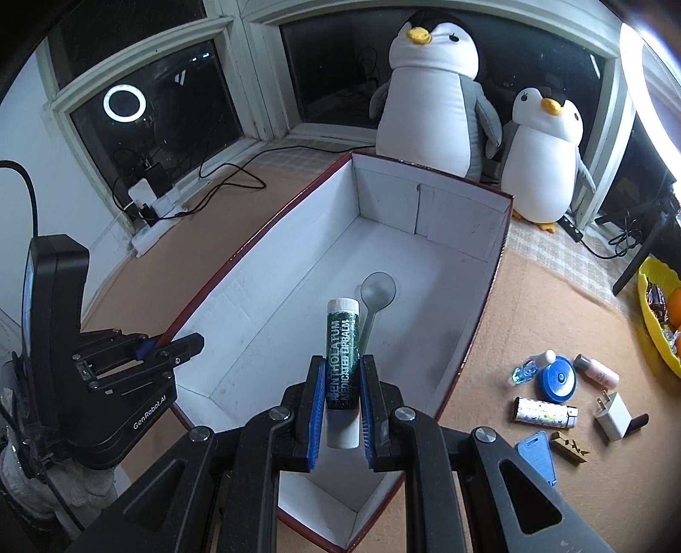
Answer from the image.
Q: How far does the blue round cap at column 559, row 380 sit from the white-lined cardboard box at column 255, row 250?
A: 31.9 cm.
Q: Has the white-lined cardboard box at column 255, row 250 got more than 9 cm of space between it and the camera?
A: Yes.
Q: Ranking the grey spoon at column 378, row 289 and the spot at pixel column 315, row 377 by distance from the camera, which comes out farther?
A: The grey spoon at column 378, row 289.
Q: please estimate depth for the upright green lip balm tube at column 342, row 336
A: 11.8 cm.
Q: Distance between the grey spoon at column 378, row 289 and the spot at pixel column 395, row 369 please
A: 8.2 cm.
